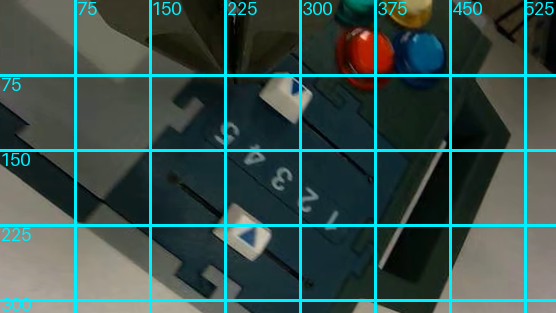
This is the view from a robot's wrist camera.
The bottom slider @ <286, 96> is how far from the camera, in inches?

5.8in.

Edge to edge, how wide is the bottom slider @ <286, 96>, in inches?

0.8in.

